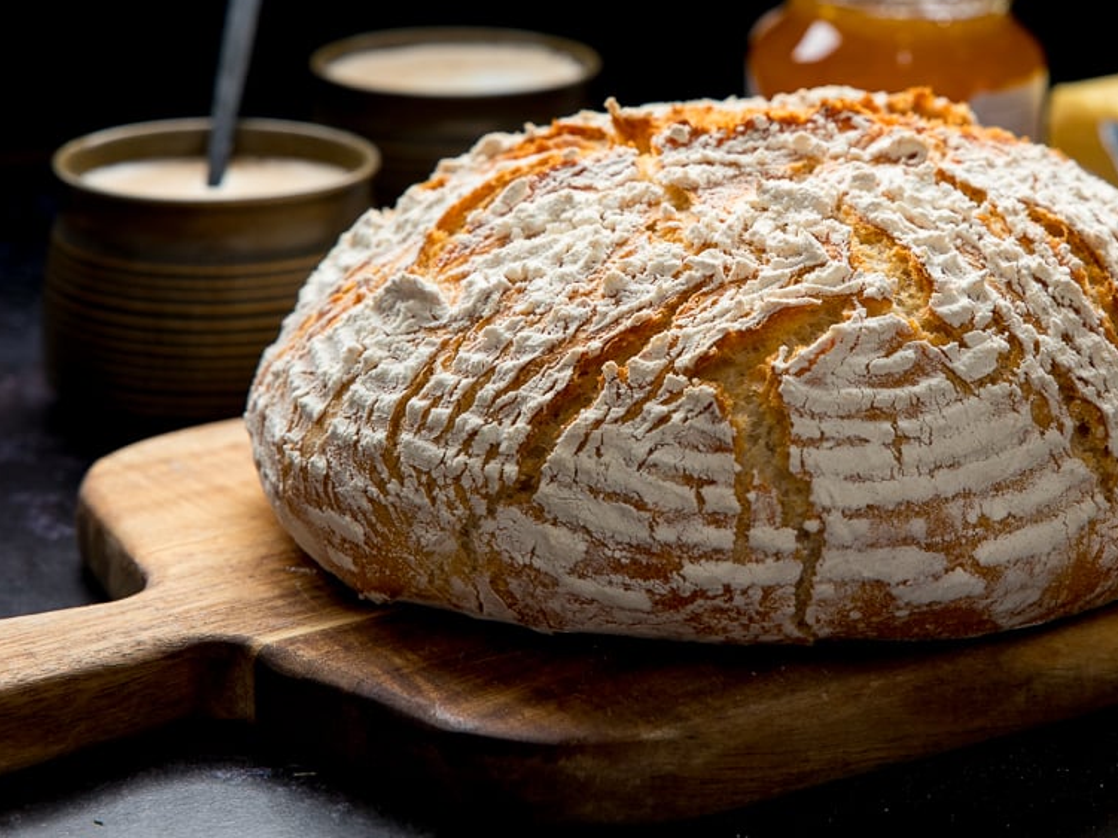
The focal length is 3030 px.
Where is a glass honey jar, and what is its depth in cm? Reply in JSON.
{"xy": [902, 21], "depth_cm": 88.6}
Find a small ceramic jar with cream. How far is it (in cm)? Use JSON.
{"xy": [185, 262], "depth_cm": 78.0}
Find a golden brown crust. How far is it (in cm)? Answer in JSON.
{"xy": [762, 383], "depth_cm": 64.9}
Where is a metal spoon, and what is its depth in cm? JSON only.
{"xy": [235, 52], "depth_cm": 82.6}
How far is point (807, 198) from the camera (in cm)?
67.9
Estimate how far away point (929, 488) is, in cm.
64.6
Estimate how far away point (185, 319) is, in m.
0.783
